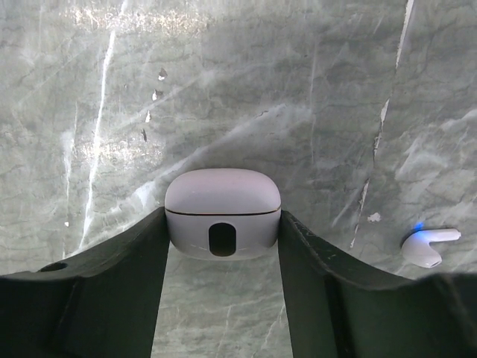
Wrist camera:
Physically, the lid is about 5.0 centimeters in length.
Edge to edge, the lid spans 2.1 centimeters.
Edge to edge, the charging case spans 5.2 centimeters.
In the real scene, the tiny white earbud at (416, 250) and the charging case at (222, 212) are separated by 10.8 centimeters, point to point.
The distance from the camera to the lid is 12.5 centimeters.
